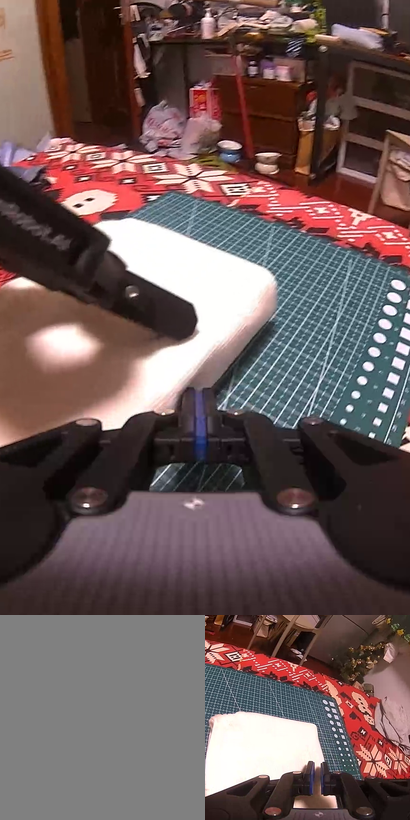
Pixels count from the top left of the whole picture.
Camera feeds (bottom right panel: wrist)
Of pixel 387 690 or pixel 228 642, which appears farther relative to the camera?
pixel 387 690

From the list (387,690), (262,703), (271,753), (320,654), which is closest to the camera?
(271,753)

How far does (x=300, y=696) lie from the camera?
0.314 m

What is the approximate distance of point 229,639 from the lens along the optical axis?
3.925 feet

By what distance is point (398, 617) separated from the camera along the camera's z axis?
3.369 feet

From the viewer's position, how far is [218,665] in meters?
0.253

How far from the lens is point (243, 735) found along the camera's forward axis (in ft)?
0.474

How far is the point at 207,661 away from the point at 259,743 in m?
0.221

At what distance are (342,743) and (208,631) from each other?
162.7 cm

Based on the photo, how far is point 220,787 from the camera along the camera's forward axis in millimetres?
106

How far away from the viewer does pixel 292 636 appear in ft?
5.129

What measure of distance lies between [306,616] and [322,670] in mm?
632

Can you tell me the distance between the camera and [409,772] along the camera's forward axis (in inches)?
14.62

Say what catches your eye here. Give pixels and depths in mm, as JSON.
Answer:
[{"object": "crumpled grey garment", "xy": [392, 722], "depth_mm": 425}, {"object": "folded white garment", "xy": [261, 747], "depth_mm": 148}, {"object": "dark green gridded cutting mat", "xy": [253, 693], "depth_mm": 253}]

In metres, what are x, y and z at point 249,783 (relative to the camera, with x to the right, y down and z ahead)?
(-0.036, 0.039, 0.083)

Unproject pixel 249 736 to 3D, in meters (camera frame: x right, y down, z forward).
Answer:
(-0.059, 0.018, 0.147)

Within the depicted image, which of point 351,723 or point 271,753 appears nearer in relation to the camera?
point 271,753

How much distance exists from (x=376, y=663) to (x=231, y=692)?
161.5 centimetres
